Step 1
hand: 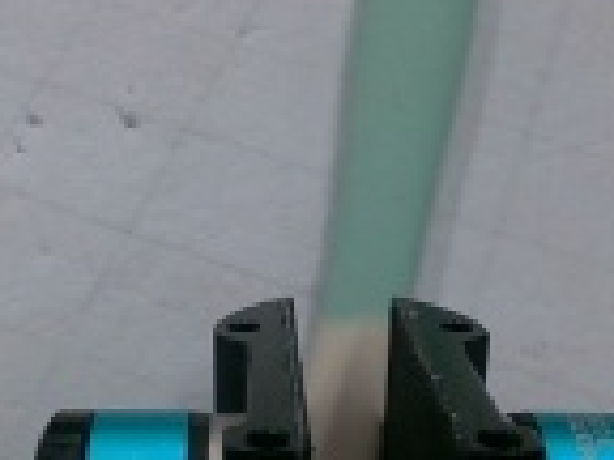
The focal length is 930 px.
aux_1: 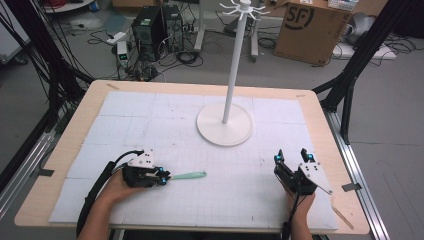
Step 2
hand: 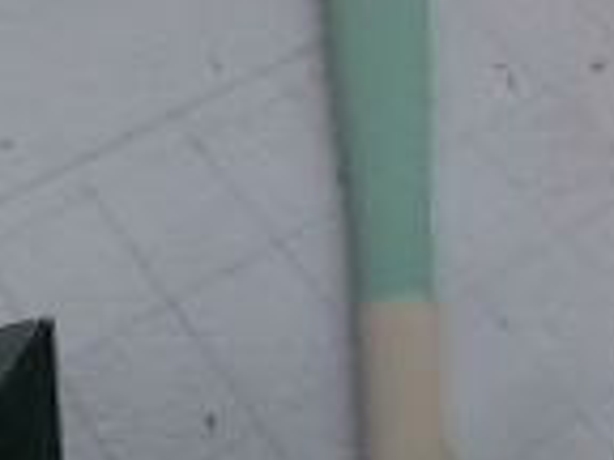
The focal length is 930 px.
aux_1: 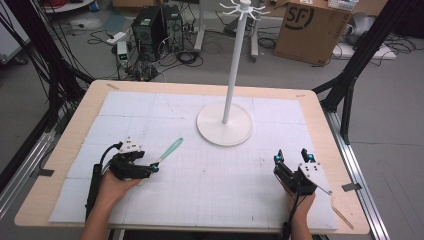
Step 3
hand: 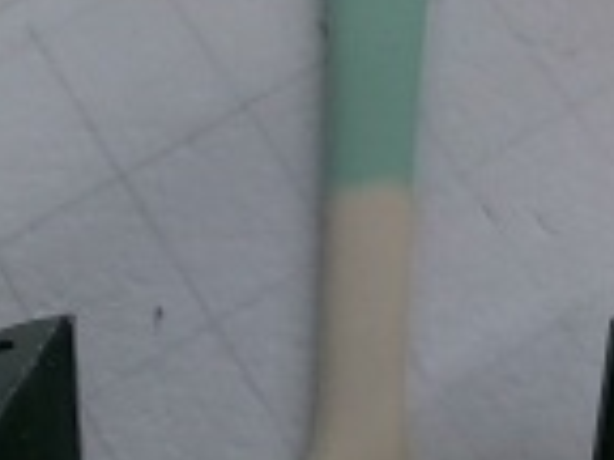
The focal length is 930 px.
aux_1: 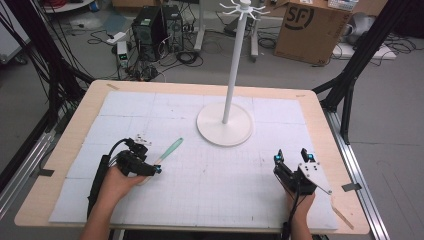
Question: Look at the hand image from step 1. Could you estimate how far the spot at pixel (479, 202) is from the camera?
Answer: Somewhere near 13.6 cm.

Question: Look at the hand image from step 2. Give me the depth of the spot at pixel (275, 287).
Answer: It's about 14.0 cm away.

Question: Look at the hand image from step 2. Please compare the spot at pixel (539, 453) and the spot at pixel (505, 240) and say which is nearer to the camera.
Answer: The spot at pixel (539, 453) is the nearer one.

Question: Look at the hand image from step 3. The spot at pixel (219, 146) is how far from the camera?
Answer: That's 12.7 cm.

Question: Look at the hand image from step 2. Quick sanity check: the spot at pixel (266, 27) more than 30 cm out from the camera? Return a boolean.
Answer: false

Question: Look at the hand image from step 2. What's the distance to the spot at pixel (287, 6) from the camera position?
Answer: Estimated at 17.5 cm.

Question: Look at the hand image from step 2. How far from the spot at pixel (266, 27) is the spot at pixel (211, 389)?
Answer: Best guess: 7.2 cm.

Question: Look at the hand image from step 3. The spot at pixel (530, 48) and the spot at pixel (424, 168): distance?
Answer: roughly 2.5 cm

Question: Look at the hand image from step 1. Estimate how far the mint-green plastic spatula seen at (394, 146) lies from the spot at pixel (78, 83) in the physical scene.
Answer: Close to 4.9 cm.

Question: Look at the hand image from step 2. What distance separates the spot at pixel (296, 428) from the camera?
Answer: Roughly 12.7 cm from the viewpoint.

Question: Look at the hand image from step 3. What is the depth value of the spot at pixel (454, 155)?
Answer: The camera is 13.0 cm from the spot at pixel (454, 155).

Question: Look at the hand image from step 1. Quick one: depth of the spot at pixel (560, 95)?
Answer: Its depth is about 14.9 cm.

